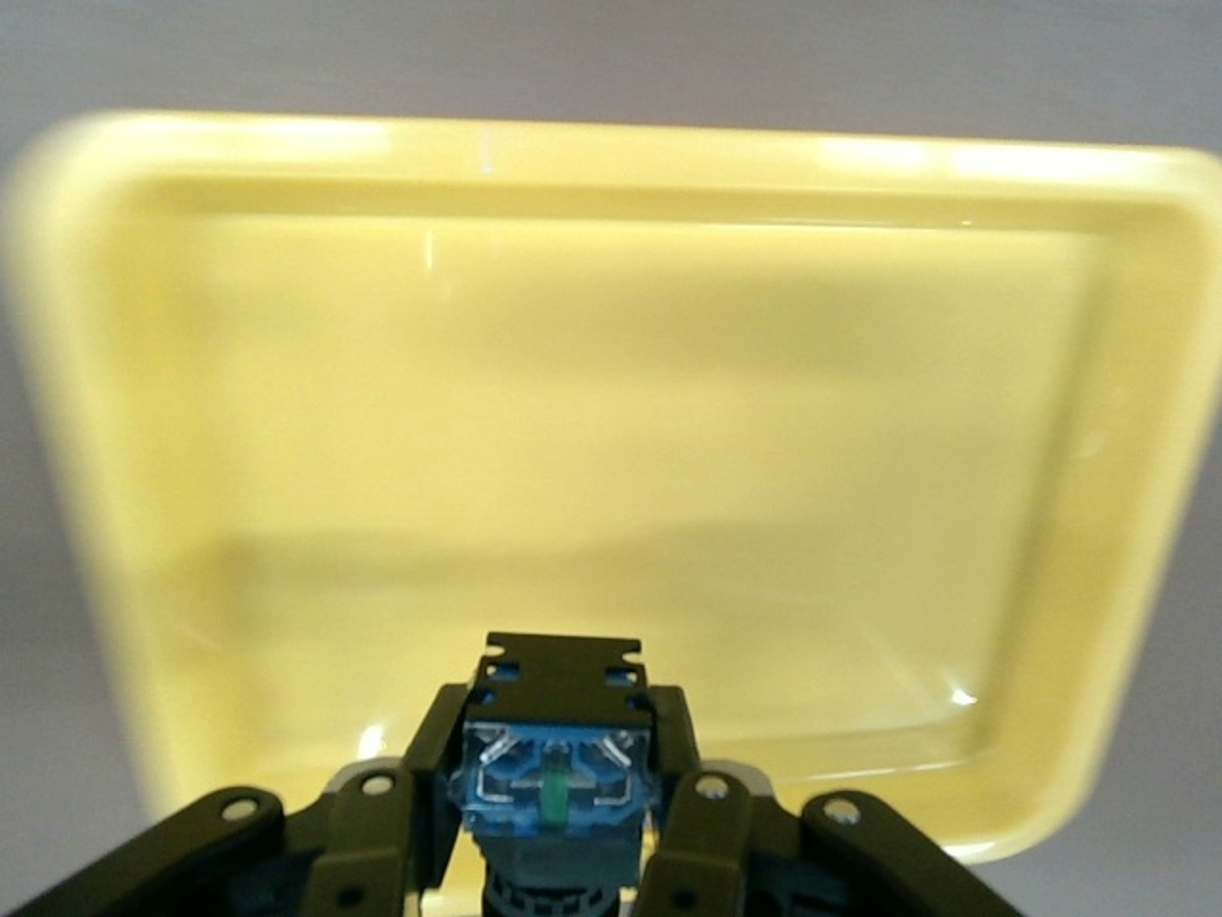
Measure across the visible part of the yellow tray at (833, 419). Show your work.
Actual size ≈ 36.1 cm
Opposite edges: (58, 461), (1179, 509)
Size in pixels = √((1179 − 58)² + (509 − 461)²) = 1122 px
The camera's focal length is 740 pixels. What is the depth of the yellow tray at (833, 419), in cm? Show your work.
Distance = focal length × actual size ÷ size in pixels = 740 × 36.1 ÷ 1122 = 23.8 cm
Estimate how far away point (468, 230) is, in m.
0.21
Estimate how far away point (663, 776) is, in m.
0.12
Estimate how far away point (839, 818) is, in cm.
10.6
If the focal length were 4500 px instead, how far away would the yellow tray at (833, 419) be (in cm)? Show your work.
Distance = focal length × actual size ÷ size in pixels = 4500 × 36.1 ÷ 1122 = 144.8 cm
